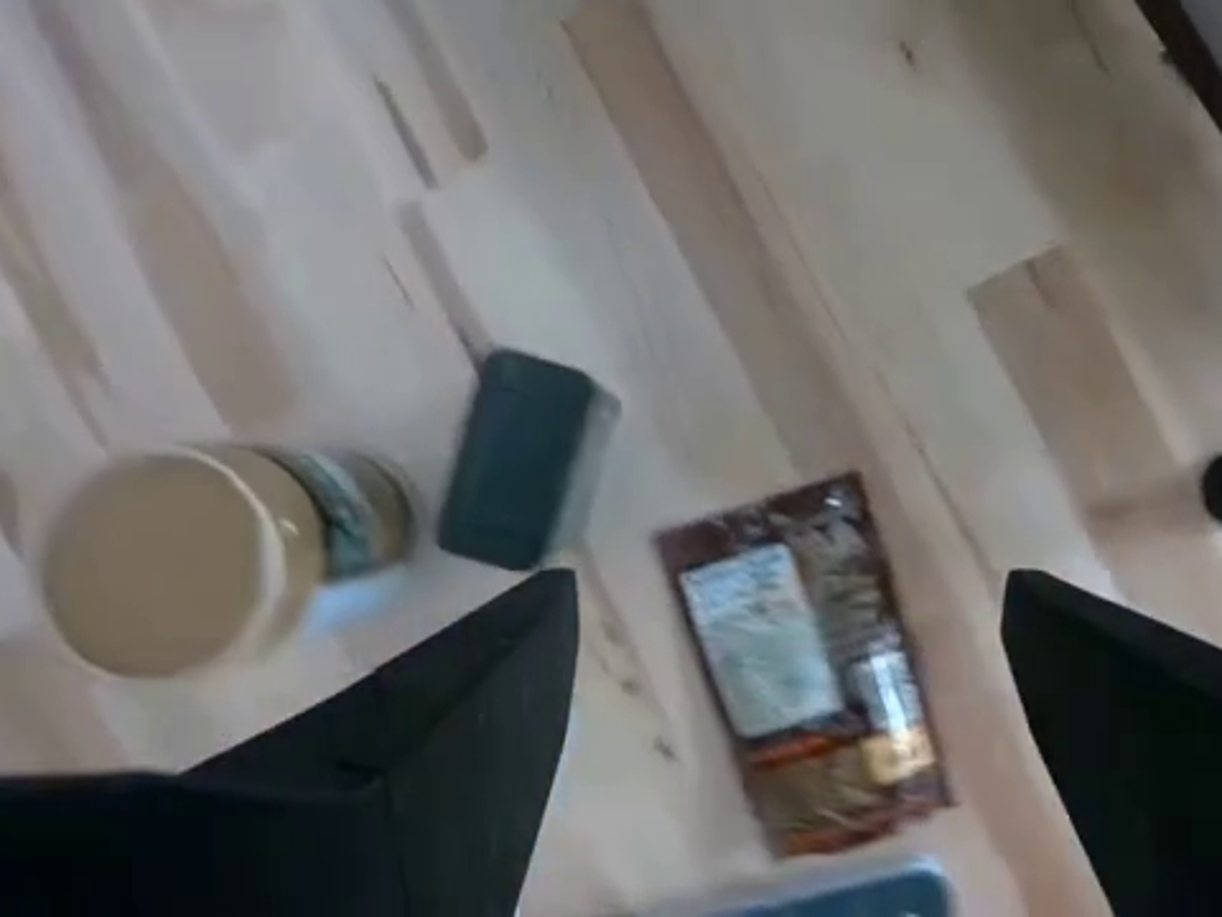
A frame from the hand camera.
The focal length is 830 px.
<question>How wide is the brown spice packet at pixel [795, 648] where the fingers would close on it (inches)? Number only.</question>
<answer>2.9</answer>
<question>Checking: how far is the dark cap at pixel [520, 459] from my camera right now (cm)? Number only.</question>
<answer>22.4</answer>
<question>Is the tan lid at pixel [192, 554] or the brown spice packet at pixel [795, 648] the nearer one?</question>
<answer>tan lid</answer>
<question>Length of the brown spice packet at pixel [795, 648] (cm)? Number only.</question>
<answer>13.0</answer>
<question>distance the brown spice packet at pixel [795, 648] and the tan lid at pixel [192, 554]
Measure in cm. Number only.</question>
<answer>19.8</answer>
